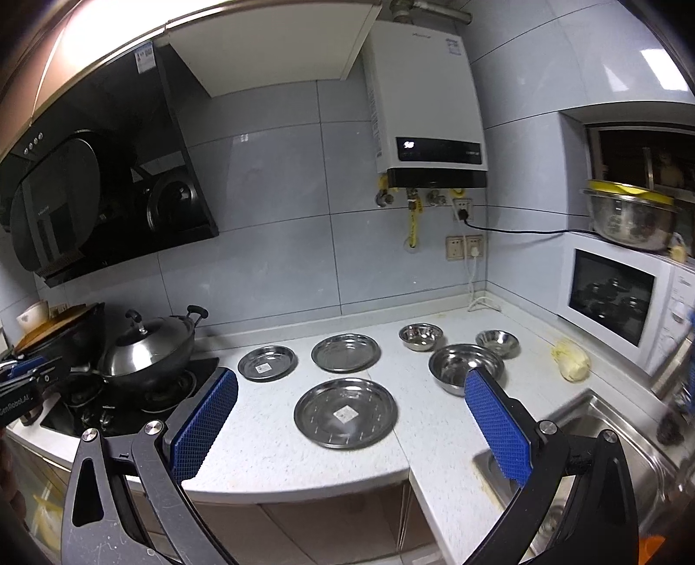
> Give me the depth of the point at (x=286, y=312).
0.849 m
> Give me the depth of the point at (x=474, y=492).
0.299 m
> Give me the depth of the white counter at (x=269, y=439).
0.462 m
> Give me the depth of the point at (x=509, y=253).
0.805 m
